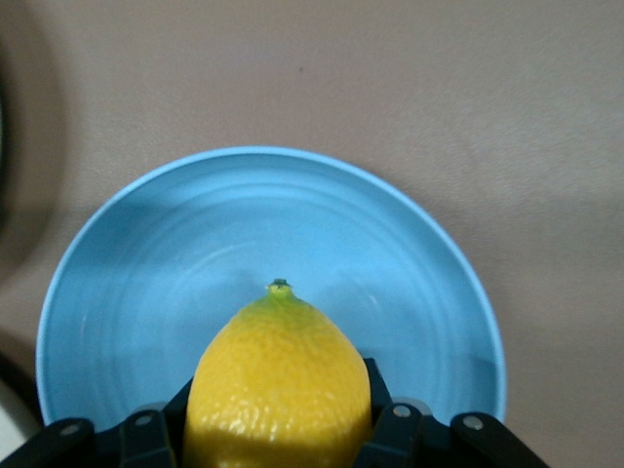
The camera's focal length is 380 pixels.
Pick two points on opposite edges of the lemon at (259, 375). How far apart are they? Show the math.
Real span ≈ 5.6 cm
Edges: (194, 375), (368, 375)
Apparent span = 368 − 194 = 174 px
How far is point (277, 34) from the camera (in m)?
0.16
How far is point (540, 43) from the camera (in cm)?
15.6
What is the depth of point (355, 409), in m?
0.11
